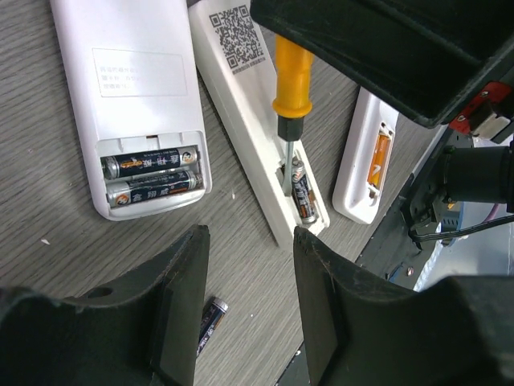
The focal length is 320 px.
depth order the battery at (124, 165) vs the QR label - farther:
The QR label.
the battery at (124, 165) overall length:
4 cm.
